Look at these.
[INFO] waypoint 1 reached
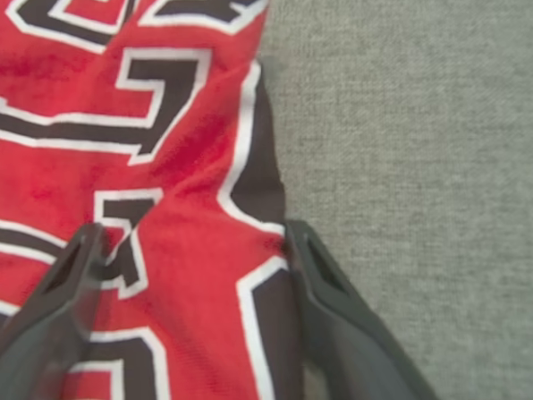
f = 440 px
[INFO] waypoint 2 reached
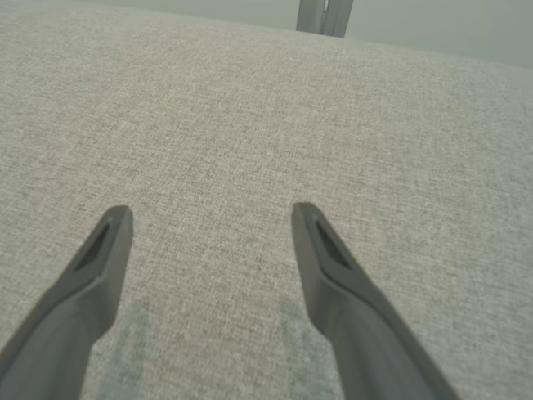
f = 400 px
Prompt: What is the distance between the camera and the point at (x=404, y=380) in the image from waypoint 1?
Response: about 2.8 inches

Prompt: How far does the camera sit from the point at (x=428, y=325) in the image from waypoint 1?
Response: about 3.6 inches

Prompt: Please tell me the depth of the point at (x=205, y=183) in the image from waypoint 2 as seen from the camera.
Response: about 6.5 inches

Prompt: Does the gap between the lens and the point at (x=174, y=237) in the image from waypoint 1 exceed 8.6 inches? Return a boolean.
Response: false

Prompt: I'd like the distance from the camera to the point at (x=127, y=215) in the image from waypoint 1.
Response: about 3.7 inches

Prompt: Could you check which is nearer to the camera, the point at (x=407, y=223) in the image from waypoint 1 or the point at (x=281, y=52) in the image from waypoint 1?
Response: the point at (x=407, y=223) in the image from waypoint 1

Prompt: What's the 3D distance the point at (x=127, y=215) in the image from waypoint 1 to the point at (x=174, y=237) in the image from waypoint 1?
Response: about 0.6 inches

